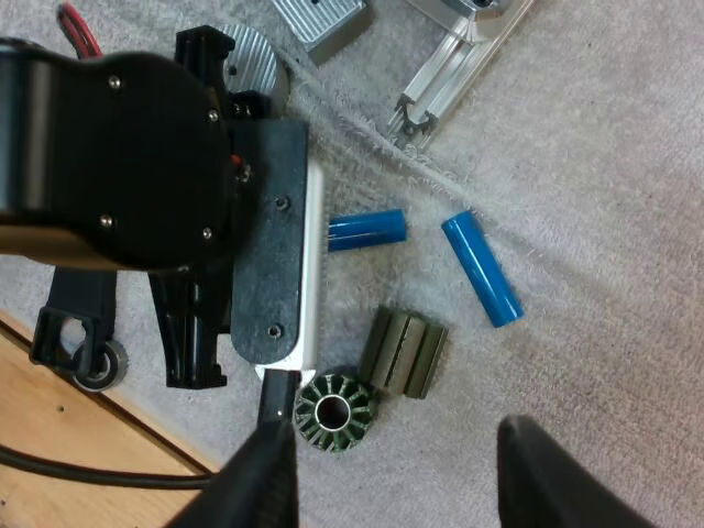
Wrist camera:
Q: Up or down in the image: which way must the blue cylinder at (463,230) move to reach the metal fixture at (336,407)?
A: down
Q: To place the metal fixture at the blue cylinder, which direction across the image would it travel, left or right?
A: right
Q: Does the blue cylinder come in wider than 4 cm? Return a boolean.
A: false
